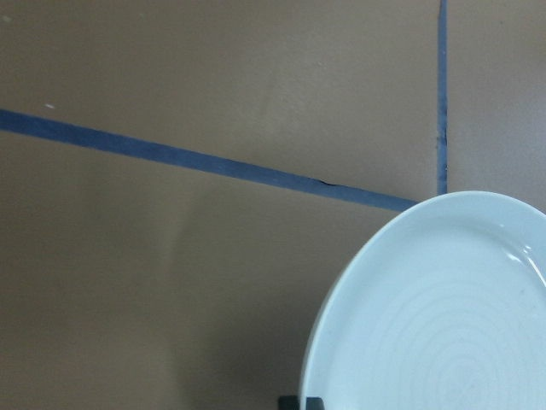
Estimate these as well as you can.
dist point (9, 198) to the plate @ (443, 316) in millimeters? Roughly is fine. Number only. 213
What's the camera depth reading for point (9, 198) in millimeters? Roughly is fine. Number only. 177
What's the depth to the plate @ (443, 316) in millimeters? Roughly is fine. Number only. 200
Does point (407, 156) or point (48, 310) sit farther from the camera? point (407, 156)
